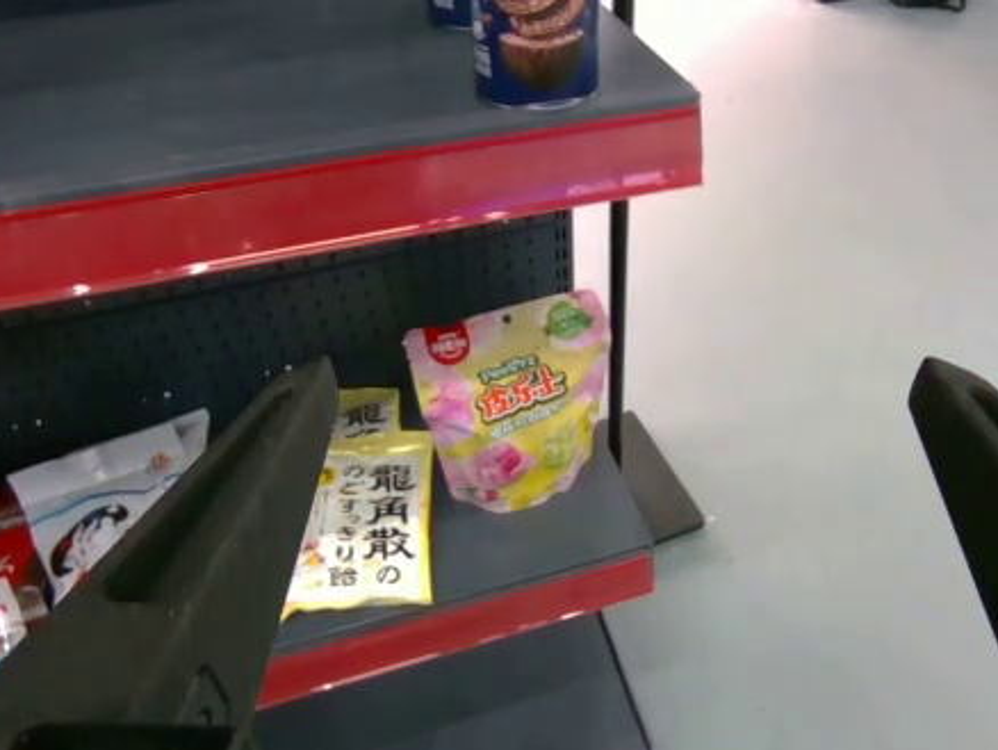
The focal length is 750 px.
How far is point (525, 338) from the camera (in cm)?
64.2
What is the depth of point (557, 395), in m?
0.69
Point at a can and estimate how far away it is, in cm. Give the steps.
Pixel: (536, 35)
Edges: (475, 54), (598, 54)
Apparent span = 598 - 475 = 123 px
True span ≈ 6.3 cm
Depth = focal length · true span / apparent span = 750 · 6.3 / 123 = 38.4 cm
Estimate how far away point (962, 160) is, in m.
2.37
